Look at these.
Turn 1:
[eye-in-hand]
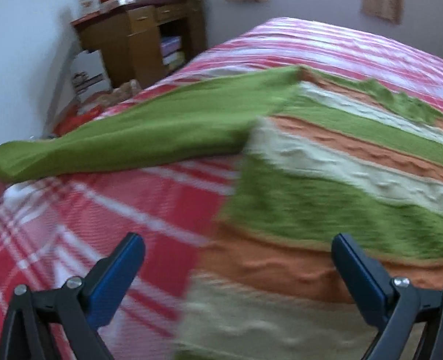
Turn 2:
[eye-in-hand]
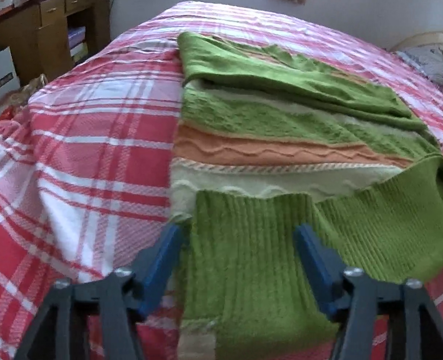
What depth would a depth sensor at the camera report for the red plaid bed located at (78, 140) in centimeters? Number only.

16.0

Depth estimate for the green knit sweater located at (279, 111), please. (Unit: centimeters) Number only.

21.1

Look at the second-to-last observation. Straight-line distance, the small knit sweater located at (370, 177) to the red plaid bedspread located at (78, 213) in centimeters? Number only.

22.9

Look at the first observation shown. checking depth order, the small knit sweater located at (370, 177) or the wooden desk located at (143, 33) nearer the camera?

small knit sweater

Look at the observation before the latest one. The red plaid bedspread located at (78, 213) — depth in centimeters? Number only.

14.9

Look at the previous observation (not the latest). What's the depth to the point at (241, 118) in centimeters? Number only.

19.4

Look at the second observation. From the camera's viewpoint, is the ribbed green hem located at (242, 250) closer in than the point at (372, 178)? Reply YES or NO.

YES

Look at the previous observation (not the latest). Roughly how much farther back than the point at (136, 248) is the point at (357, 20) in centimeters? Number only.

124.5

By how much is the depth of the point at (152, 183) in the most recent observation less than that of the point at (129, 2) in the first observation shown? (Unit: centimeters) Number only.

84.6

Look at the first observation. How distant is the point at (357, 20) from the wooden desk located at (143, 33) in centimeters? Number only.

179.8

